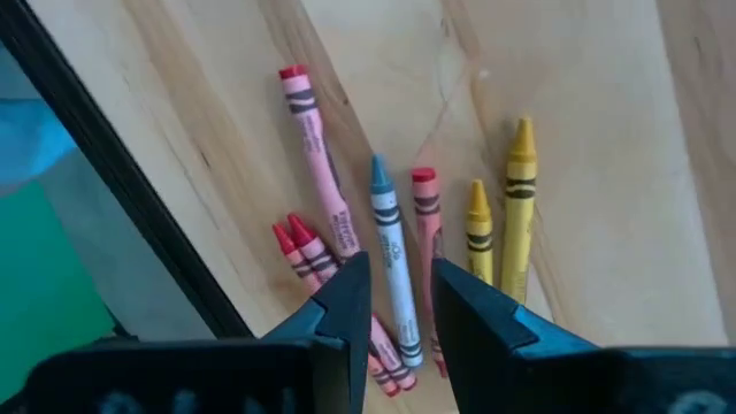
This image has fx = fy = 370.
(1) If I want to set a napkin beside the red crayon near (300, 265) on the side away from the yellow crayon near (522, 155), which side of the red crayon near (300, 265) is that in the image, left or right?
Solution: left
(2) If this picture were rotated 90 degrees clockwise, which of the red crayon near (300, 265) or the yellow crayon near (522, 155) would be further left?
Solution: the red crayon
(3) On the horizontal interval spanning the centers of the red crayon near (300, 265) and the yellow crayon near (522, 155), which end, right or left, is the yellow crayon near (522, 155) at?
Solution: right
